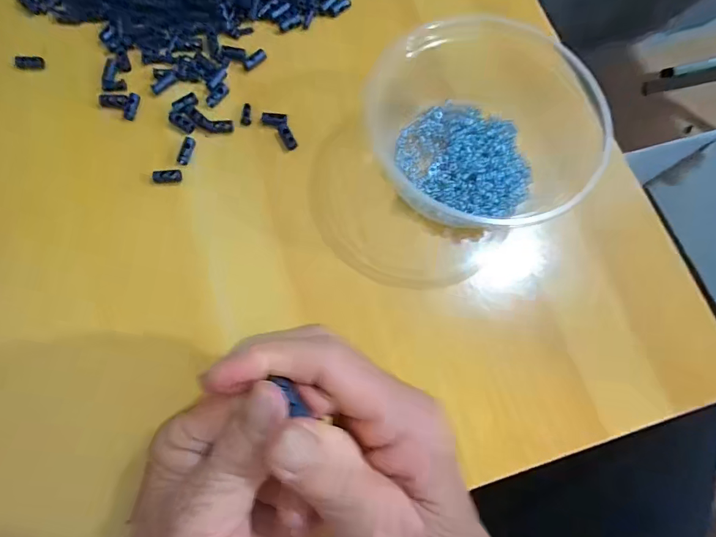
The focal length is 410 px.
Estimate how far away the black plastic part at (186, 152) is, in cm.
28.0
